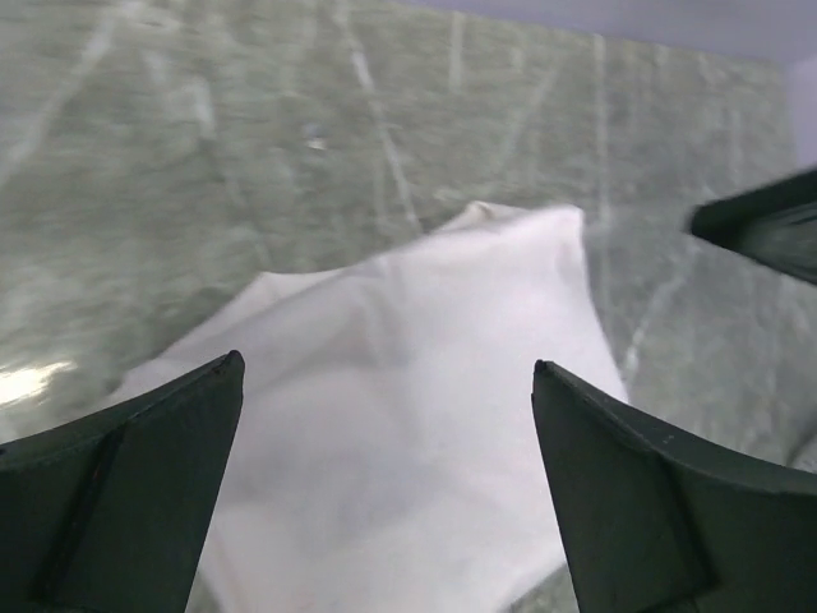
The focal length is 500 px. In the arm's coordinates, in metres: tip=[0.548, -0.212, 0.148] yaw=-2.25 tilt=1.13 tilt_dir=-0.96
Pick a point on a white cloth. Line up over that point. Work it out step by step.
White cloth: pixel (384, 491)
Spot straight below the gripper: (273, 380)
Offset right in the picture ≈ 0.067 m
Offset up in the picture ≈ -0.060 m
Picture right, in the arm's axes = (cos(yaw), sin(yaw)) = (cos(-2.25), sin(-2.25)) = (-0.628, -0.778)
Picture up, in the arm's axes = (-sin(yaw), cos(yaw)) = (0.778, -0.628)
Move = offset right × picture right + offset up × picture up = 0.067 × (-0.628, -0.778) + (-0.060) × (0.778, -0.628) = (-0.089, -0.014) m
New position = tip + move = (0.548, -0.212) + (-0.089, -0.014) = (0.459, -0.226) m
Length of the move = √((-0.089)² + (-0.014)²) = 0.090 m
Lined up before moving (within 0.02 m)? 0.090 ≥ 0.02, so no
